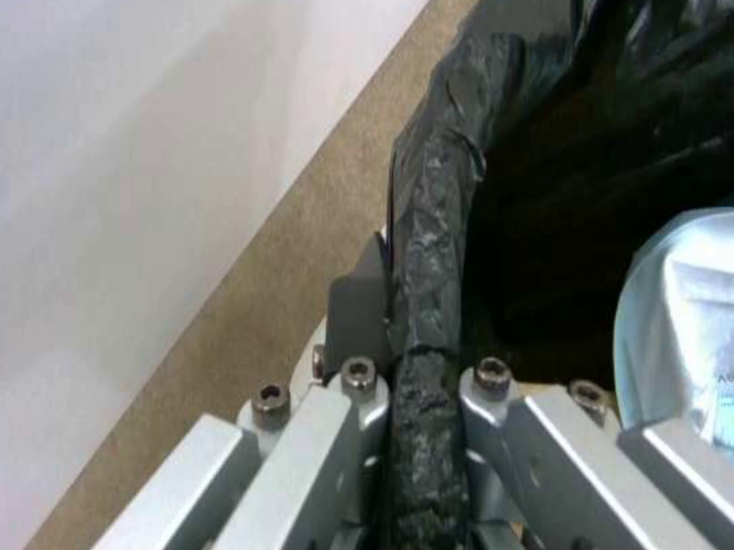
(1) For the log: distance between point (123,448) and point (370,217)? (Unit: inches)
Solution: Around 13.4 inches
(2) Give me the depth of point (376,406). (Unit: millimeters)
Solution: Around 95 millimeters
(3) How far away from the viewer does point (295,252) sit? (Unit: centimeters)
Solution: Around 52.6 centimeters
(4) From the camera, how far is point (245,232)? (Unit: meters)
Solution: Around 0.523 meters
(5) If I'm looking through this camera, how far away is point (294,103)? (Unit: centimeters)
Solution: Around 49.4 centimeters
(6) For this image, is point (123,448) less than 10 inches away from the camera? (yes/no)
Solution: No
